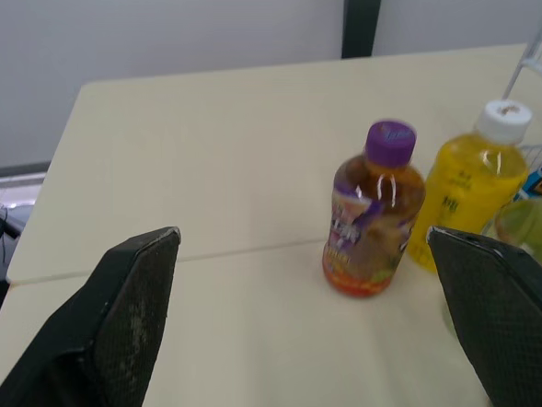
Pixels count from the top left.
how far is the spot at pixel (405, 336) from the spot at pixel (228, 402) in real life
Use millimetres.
approx. 146 mm
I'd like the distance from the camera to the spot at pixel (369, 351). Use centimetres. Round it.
approx. 28 cm
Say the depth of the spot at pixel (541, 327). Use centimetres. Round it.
approx. 6 cm
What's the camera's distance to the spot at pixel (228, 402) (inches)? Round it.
approx. 10 in
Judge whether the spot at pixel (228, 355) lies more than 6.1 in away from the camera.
yep
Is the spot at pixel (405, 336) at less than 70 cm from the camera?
yep
